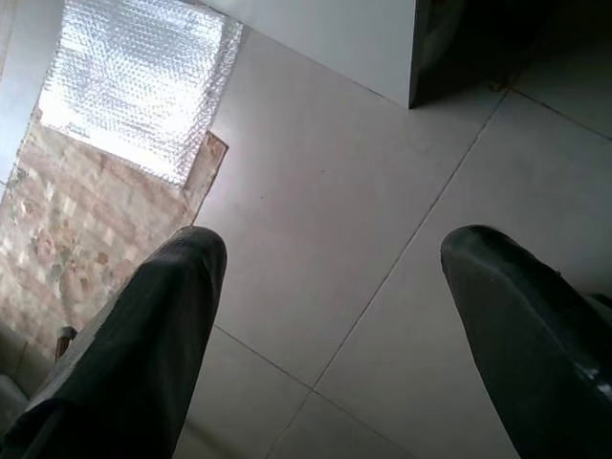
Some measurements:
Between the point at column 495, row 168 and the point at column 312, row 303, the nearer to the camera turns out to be the point at column 495, row 168.
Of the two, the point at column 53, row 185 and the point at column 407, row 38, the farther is the point at column 53, row 185.
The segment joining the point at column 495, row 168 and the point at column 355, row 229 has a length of 223 mm.
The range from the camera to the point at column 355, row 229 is 623 mm.
